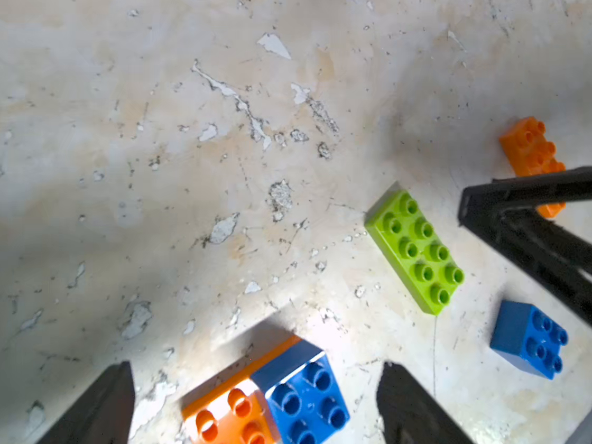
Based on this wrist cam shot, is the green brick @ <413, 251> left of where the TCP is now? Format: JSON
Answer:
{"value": false}
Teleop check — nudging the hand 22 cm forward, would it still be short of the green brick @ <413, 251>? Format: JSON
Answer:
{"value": false}
